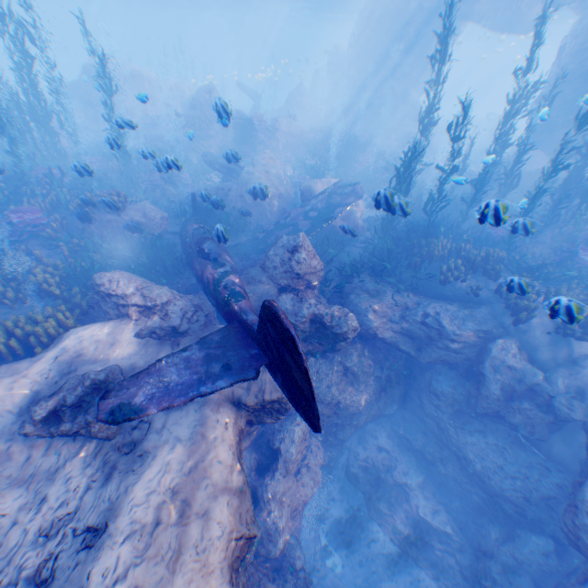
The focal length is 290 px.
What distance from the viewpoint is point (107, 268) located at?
970cm

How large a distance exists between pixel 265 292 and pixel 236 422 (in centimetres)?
358

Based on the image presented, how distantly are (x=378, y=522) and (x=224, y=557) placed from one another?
8.79 m

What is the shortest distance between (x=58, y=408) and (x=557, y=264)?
14882 millimetres

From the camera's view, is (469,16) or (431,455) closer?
(431,455)

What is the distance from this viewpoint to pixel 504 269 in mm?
11344

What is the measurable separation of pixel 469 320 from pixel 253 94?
3416 cm

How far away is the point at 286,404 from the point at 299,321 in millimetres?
2133

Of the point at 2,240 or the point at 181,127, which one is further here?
the point at 181,127

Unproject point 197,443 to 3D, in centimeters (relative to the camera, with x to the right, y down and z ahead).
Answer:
(-167, 257, 505)

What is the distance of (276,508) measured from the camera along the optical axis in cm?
711

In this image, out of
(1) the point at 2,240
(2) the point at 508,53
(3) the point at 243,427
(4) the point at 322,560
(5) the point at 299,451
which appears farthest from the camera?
(2) the point at 508,53

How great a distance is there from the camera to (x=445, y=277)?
10.0 meters

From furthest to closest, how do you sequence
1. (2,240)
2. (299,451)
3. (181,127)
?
(181,127), (2,240), (299,451)

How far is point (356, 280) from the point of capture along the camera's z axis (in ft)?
35.0

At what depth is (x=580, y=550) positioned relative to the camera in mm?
6391

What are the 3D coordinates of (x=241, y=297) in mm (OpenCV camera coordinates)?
(-1108, 67, 6168)

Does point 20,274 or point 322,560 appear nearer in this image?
point 20,274

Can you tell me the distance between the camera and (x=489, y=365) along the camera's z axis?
8852 millimetres

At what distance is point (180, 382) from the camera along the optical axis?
455 cm

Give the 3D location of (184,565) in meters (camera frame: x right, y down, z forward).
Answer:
(-1.47, 3.63, 3.93)

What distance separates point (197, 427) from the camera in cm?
528

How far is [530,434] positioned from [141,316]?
11.6 m
